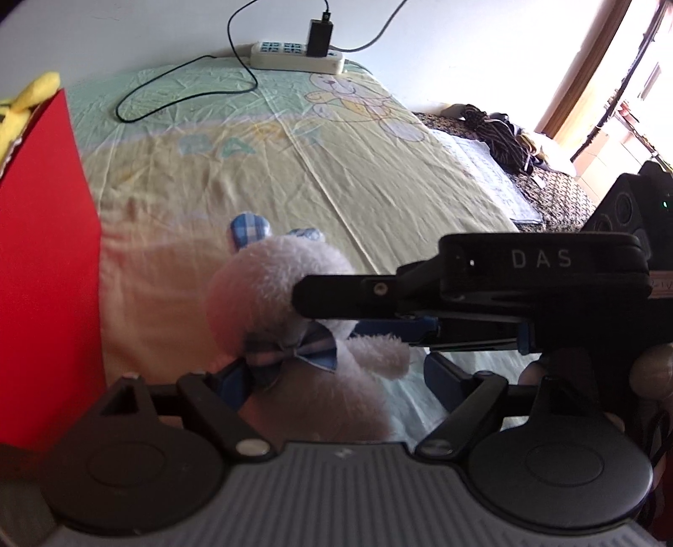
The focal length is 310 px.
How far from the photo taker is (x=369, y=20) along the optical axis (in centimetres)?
49.3

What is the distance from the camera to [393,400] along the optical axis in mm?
187

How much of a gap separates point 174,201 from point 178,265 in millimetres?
70

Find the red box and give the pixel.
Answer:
(42, 253)

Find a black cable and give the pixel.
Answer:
[188,97]

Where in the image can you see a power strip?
(295, 55)

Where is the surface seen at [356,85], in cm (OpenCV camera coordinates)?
(1.6, -33.5, 46.8)

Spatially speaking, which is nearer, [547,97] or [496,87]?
[496,87]

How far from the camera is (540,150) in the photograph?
0.832m

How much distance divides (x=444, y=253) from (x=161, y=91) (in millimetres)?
483

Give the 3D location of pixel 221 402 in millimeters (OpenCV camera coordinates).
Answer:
(-34, 34, 76)

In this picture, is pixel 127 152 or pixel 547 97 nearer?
pixel 127 152

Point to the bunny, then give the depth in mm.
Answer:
[269,286], 123 mm

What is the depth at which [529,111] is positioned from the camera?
0.905 m

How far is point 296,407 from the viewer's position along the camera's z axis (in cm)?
12.6

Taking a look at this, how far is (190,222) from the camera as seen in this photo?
227 mm

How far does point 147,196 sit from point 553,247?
0.948 ft

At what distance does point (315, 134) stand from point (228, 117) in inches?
4.40

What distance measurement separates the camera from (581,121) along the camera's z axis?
37.20 inches

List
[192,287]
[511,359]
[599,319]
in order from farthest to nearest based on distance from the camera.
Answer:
[511,359] → [192,287] → [599,319]

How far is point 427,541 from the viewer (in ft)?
0.113
